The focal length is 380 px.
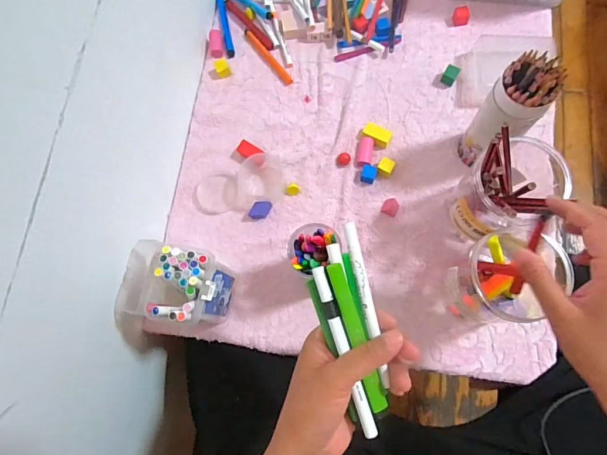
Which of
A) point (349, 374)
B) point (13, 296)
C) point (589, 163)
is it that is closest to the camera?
point (349, 374)

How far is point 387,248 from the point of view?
0.53 meters

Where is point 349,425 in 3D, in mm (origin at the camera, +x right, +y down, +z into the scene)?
(37, 159, 306)

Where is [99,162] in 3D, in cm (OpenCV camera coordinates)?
(-22.4, -7.1, 43.3)

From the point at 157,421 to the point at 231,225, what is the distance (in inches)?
13.08

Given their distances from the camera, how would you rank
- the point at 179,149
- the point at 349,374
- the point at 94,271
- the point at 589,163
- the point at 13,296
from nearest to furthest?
the point at 349,374
the point at 13,296
the point at 94,271
the point at 179,149
the point at 589,163

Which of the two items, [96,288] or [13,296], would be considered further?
[96,288]

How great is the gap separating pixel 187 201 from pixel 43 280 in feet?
0.79

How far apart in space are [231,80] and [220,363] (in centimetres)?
44.9

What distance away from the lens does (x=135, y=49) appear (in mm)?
476

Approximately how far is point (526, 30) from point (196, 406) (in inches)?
29.84

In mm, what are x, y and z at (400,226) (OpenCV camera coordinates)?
(137, -2, 537)

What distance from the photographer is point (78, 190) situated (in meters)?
0.41

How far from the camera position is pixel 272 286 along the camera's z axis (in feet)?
1.77

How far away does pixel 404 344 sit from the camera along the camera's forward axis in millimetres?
284

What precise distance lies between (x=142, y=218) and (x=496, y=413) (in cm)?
52.4

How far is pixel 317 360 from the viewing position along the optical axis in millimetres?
303

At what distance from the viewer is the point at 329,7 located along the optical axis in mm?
629

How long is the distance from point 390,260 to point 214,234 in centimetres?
25.7

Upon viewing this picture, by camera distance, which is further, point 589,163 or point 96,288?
point 589,163

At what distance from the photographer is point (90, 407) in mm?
449

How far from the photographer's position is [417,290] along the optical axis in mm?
513

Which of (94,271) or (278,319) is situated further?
(278,319)
